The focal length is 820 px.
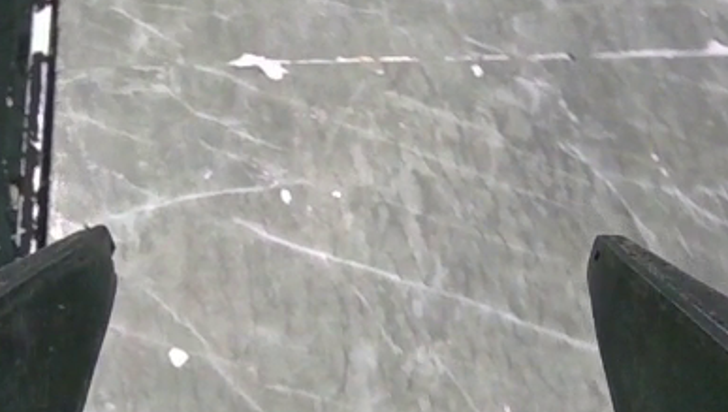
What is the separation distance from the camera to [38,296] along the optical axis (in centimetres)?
11.9

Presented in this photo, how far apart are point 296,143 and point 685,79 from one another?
0.831 ft

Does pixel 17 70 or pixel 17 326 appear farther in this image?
pixel 17 70

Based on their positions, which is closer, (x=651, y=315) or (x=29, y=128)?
(x=651, y=315)

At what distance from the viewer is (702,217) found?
495 millimetres

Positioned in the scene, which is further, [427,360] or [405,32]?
[405,32]

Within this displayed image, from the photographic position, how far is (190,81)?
1.603 feet

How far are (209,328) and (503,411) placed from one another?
0.551 feet

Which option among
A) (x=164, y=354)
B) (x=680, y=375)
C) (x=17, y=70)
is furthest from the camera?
(x=17, y=70)

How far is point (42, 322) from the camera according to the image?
122mm

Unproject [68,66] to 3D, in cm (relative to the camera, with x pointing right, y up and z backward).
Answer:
(-17.6, 8.4, -48.5)

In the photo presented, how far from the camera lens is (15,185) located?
1.525 ft

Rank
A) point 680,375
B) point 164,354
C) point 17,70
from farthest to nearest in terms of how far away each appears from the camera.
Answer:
point 17,70 → point 164,354 → point 680,375

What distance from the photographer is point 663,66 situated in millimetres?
518

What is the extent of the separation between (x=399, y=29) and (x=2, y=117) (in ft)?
0.795

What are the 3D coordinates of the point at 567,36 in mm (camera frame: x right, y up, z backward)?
(131, 109, -517)

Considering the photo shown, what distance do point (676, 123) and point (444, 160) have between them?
152 mm

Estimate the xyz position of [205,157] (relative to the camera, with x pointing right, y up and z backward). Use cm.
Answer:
(-9.2, 2.9, -47.8)

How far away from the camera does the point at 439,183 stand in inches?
19.12

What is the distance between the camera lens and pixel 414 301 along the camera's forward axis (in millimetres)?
468

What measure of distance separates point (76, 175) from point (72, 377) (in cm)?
35.8

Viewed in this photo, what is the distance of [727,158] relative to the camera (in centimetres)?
50.6

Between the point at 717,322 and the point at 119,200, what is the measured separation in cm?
41.2
